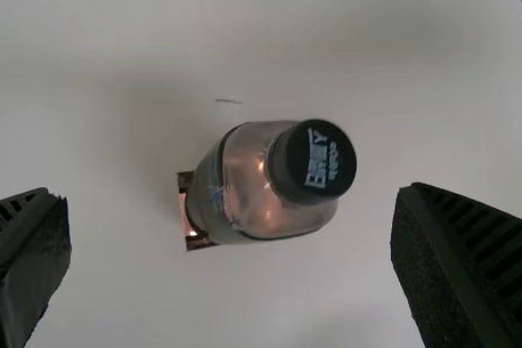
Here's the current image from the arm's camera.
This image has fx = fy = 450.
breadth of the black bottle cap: 41 mm.
